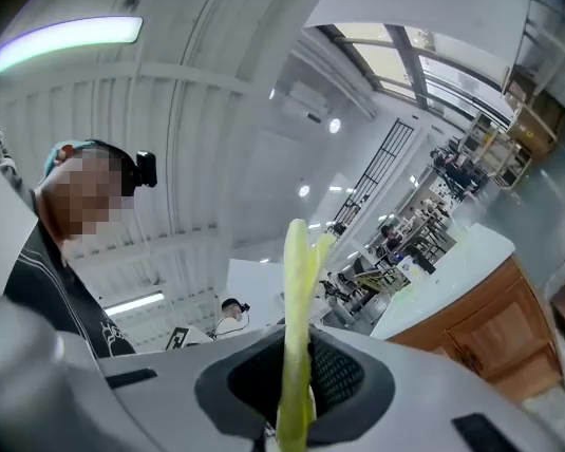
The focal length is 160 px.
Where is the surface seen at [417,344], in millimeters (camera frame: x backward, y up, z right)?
(-335, -397, 456)

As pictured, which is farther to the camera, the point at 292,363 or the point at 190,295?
the point at 190,295

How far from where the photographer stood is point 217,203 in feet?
7.121

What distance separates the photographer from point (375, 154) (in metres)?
5.357

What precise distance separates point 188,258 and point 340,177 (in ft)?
19.361

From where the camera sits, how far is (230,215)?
236.0 centimetres

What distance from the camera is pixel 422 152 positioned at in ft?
13.137

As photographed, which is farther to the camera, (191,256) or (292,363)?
(191,256)

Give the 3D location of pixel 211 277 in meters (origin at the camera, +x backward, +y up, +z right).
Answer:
(-3.153, -1.047, -1.516)

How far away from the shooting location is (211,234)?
7.698 ft

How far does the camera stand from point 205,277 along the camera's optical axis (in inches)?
119.93

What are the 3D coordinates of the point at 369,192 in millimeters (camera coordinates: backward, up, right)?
(-5782, 1403, 3405)

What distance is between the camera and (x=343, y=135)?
5.185 metres

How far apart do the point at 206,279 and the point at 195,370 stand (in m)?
3.598

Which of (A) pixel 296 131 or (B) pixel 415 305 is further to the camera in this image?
(A) pixel 296 131

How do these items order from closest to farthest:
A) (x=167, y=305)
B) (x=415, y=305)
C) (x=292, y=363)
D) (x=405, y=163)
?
(x=292, y=363) → (x=415, y=305) → (x=167, y=305) → (x=405, y=163)

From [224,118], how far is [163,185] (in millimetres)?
971

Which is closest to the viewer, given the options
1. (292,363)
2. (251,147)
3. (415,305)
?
(292,363)

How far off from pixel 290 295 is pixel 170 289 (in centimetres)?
356.9

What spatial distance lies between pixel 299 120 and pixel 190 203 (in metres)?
3.812

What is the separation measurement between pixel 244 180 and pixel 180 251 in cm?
150.7

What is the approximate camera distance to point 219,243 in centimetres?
257.4

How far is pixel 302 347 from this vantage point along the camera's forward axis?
76mm
